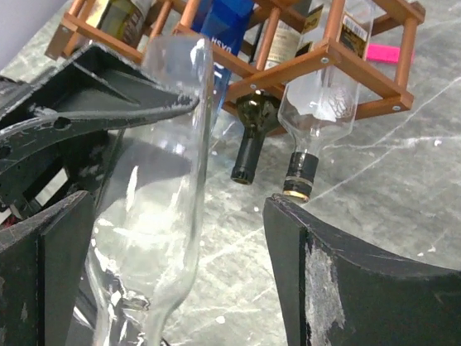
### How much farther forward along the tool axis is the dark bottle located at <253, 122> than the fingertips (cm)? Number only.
26.0

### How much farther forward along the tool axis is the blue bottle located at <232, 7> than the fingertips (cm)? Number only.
37.2

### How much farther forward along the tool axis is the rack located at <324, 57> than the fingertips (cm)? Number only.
20.3

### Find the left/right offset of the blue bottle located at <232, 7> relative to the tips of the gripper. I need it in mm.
57 right

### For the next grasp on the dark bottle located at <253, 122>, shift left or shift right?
right

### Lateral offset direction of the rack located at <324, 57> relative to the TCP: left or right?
right

